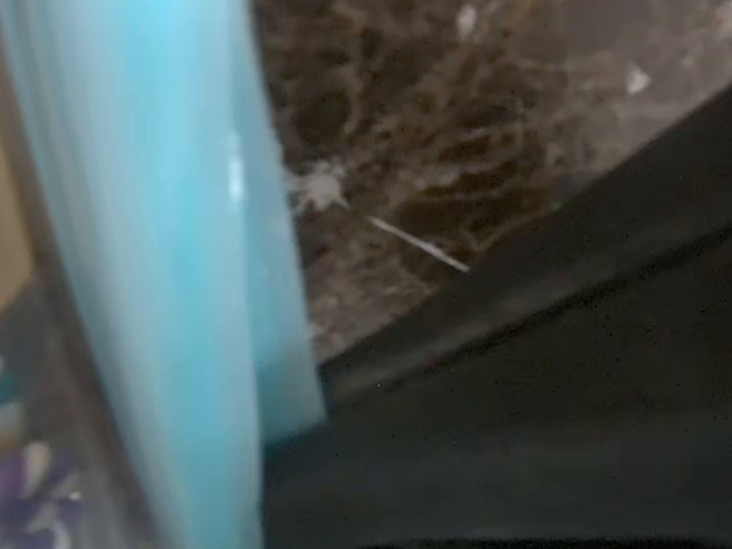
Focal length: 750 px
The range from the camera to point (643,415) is 5.4 cm.
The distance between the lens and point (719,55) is 12.8 cm.
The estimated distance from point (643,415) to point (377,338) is 3.2 cm.
